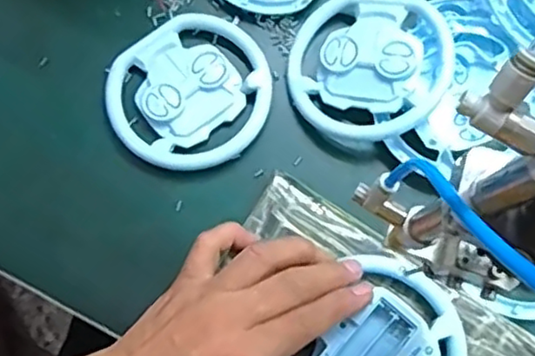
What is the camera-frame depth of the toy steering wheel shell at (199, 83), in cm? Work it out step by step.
Opposite edges: (105, 92), (273, 92)
Physical size across the view ≈ 10.9 cm
Size in pixels = 273 - 105 = 168 px
Focal length ≈ 660 px
Depth = focal length · physical size / size in pixels = 660 · 10.9 / 168 = 42.8 cm
